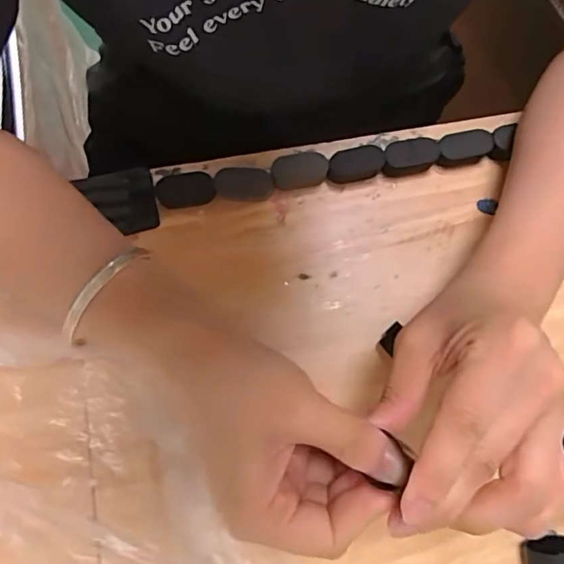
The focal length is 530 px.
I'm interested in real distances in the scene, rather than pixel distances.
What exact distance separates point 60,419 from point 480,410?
243mm

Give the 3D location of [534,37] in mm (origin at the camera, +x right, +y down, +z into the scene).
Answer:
(339, -328, 676)

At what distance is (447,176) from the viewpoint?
363mm

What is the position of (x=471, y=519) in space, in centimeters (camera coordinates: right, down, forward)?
(7.4, 9.1, 21.8)

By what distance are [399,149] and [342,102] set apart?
0.133m

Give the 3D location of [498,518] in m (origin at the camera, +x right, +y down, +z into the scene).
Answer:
(0.083, 0.089, 0.215)

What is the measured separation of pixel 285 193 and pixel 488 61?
508 mm

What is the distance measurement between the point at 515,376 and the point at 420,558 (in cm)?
17.4

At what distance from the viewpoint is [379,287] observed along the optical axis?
1.143 ft

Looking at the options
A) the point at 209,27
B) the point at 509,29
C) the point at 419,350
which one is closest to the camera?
the point at 419,350

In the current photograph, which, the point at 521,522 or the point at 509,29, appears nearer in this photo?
the point at 521,522

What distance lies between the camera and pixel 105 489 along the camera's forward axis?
1.078 ft

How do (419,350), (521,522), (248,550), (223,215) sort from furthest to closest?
(223,215)
(248,550)
(419,350)
(521,522)

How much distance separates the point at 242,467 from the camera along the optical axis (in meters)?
0.222

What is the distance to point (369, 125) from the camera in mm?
462

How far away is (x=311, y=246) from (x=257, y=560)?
0.182 m

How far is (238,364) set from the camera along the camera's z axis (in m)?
0.228

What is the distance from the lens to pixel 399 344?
10.16 inches

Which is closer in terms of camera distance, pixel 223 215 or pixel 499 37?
pixel 223 215

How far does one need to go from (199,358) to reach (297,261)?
138 mm

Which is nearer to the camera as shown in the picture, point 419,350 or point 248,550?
point 419,350

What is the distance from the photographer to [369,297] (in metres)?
0.348

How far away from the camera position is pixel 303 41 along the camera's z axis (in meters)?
0.425
